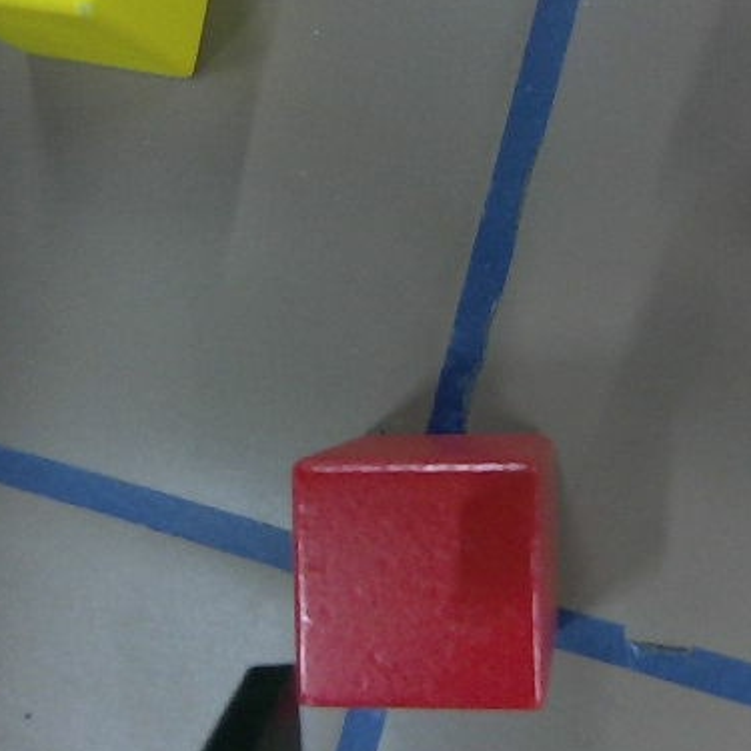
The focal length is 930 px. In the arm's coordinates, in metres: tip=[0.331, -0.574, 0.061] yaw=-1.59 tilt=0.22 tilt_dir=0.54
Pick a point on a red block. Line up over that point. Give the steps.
Red block: at (425, 533)
Going straight down, the gripper lands at: (589, 602)
Gap right in the picture ≈ -0.029 m
Gap up in the picture ≈ 0.023 m
Picture right, in the arm's axes = (cos(yaw), sin(yaw)) = (cos(-1.59), sin(-1.59)) = (-0.019, -1.000)
Picture up, in the arm's axes = (-sin(yaw), cos(yaw)) = (1.000, -0.019)
Move = gap right × picture right + gap up × picture up = -0.029 × (-0.019, -1.000) + 0.023 × (1.000, -0.019) = (0.024, 0.029) m
Target = tip + move = (0.331, -0.574) + (0.024, 0.029) = (0.355, -0.545) m
Distance to move = √(0.024² + 0.029²) = 0.038 m
Lined up already (within 0.02 m)? 0.038 ≥ 0.02, so no
